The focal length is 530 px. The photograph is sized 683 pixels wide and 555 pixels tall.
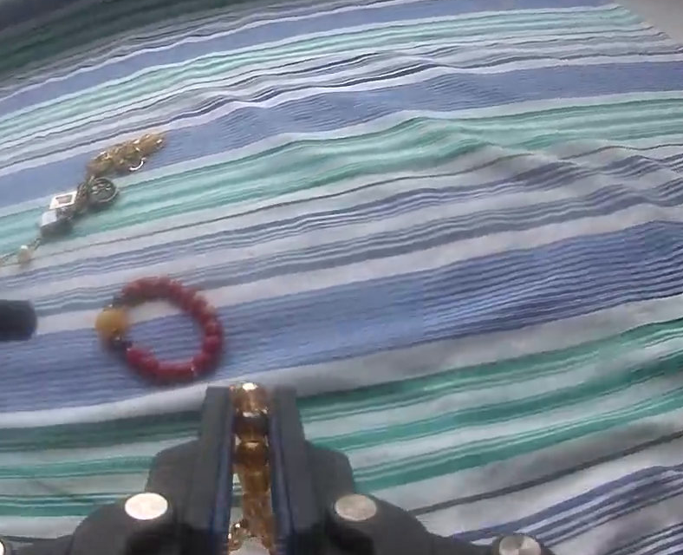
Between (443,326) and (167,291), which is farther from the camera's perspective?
(167,291)

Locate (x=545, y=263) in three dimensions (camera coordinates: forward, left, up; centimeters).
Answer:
(27.1, -11.0, 0.7)

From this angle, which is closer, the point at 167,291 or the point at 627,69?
the point at 167,291

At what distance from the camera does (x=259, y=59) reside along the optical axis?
0.488 metres

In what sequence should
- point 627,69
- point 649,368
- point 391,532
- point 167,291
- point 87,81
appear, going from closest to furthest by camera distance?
point 391,532
point 649,368
point 167,291
point 627,69
point 87,81

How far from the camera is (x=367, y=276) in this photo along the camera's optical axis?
28.0 centimetres

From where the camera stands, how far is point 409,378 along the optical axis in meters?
0.235

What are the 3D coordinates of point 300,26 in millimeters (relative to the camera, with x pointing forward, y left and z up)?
(532, 37, 271)

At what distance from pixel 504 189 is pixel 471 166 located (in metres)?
0.031

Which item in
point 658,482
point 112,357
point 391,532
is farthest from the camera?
point 112,357

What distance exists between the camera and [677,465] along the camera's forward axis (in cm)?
18.7

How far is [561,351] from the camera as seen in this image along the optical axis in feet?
0.768

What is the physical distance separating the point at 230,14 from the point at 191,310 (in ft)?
1.548

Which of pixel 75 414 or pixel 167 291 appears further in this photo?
pixel 167 291

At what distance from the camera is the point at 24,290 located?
30.3 cm

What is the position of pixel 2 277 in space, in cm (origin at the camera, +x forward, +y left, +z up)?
(31.5, 23.2, -0.1)

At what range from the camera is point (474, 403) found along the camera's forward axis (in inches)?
8.77

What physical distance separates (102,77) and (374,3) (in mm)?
324

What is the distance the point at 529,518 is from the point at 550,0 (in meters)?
0.563

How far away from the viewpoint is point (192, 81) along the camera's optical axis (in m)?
0.473

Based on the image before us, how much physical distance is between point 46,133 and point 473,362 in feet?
1.481

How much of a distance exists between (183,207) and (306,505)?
0.948 ft

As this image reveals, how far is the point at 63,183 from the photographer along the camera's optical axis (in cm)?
38.7
